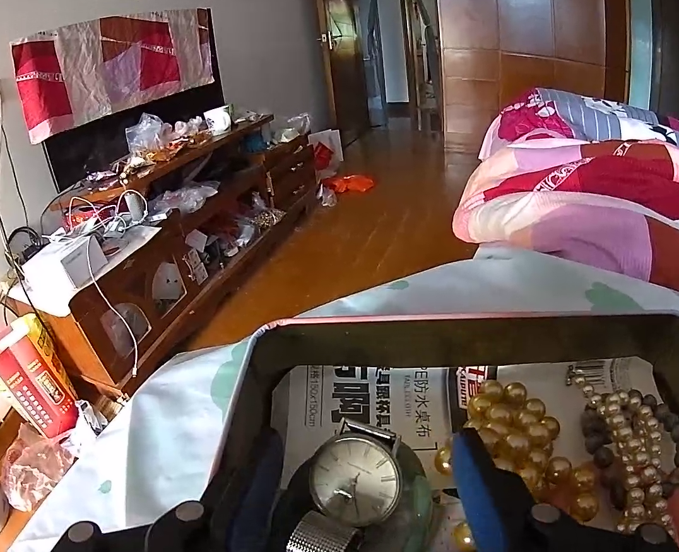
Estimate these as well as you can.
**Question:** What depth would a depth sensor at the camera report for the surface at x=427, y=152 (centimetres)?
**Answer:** 280.3 cm

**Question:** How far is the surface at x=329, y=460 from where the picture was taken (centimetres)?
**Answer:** 11.2 cm

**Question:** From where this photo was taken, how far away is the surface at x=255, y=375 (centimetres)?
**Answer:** 13.5 cm

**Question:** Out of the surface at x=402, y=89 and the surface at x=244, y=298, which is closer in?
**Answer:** The surface at x=244, y=298

